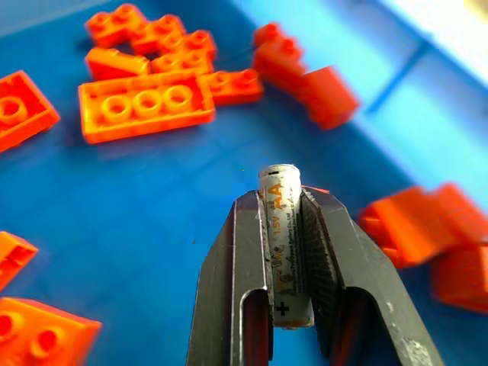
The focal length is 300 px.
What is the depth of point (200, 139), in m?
0.16
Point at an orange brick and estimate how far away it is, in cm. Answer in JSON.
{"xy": [120, 108], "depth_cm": 15.4}
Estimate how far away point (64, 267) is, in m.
0.13
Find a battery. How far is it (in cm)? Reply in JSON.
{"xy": [280, 186], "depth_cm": 9.0}
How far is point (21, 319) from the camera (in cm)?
9.8
